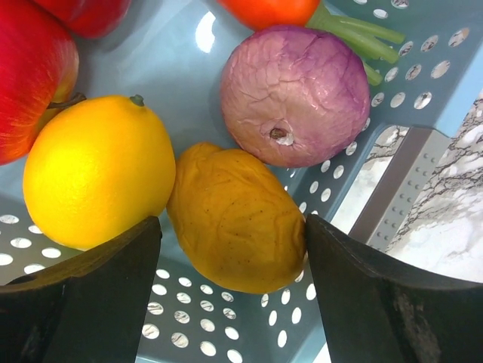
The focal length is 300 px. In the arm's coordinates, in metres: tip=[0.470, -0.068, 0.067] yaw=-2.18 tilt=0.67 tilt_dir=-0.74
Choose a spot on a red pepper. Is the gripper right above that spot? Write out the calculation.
Red pepper: pixel (91, 19)
Spot straight below the gripper: (231, 222)
Gap right in the image ≈ -0.059 m
Gap up in the image ≈ 0.094 m
Image right, in the arm's axes = (cos(yaw), sin(yaw)) = (cos(-2.18), sin(-2.18)) = (-0.572, -0.820)
Image up, in the arm's axes = (-sin(yaw), cos(yaw)) = (0.820, -0.572)
Move = gap right × image right + gap up × image up = -0.059 × (-0.572, -0.820) + 0.094 × (0.820, -0.572) = (0.111, -0.005) m
Target = tip + move = (0.470, -0.068) + (0.111, -0.005) = (0.581, -0.073) m
Distance to move = √(0.111² + (-0.005)²) = 0.111 m
Lined up (within 0.02 m)? 0.111 ≥ 0.02, so no
